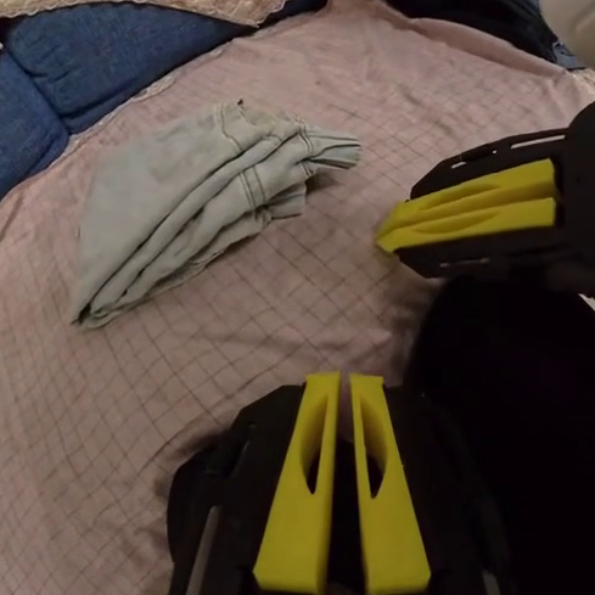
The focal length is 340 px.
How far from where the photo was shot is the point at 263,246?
39.3 centimetres

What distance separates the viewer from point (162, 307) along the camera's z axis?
1.232ft

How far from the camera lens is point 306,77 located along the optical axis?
599 mm

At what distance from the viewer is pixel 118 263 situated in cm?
35.1

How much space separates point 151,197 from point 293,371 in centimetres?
25.2

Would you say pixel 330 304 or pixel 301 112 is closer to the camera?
pixel 330 304

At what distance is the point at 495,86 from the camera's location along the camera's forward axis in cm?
51.3

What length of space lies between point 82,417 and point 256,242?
279mm

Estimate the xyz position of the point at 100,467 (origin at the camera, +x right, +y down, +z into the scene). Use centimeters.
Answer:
(-21.4, 16.3, 29.8)

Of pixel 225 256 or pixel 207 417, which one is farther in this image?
pixel 225 256

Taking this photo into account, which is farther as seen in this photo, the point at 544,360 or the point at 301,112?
the point at 301,112

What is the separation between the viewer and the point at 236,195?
0.354 metres

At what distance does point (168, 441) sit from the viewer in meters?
0.291

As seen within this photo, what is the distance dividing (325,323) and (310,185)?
18.8cm

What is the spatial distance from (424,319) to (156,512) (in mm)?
343

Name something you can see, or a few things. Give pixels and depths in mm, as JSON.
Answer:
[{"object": "light blue jeans", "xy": [186, 203], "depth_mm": 352}, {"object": "pink checked bed cover", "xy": [127, 416], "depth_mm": 315}]

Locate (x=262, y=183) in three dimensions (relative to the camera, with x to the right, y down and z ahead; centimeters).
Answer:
(-3.8, -11.8, 35.1)

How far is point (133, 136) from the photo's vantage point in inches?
24.41
